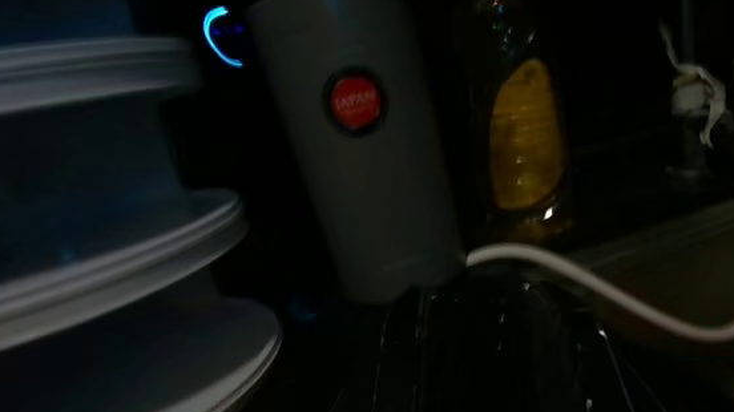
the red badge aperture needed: 40 millimeters.
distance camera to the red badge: 391 millimeters.
